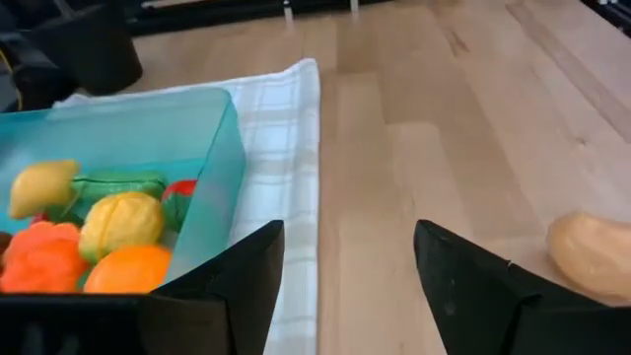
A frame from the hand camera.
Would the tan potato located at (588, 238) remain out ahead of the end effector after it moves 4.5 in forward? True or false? False.
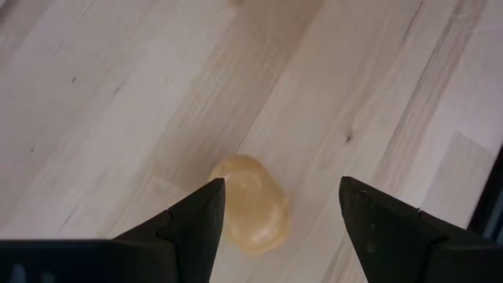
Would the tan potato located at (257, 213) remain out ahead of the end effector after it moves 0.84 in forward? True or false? True.
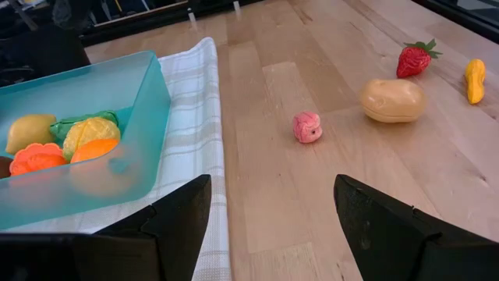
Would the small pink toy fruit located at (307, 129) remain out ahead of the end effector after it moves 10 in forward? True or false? False.
